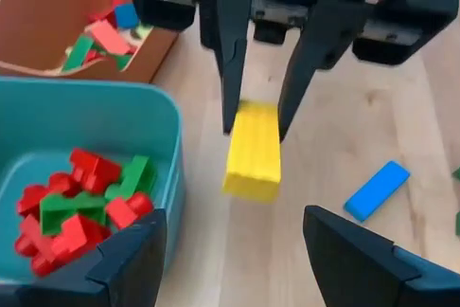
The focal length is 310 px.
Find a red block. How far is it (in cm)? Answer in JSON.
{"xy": [34, 193], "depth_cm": 34.3}
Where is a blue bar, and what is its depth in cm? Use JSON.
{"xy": [373, 194], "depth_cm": 31.5}
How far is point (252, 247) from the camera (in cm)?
31.8
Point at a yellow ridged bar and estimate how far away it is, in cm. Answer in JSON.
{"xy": [253, 176], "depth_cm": 12.7}
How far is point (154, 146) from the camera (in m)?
0.341
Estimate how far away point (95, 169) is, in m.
0.328
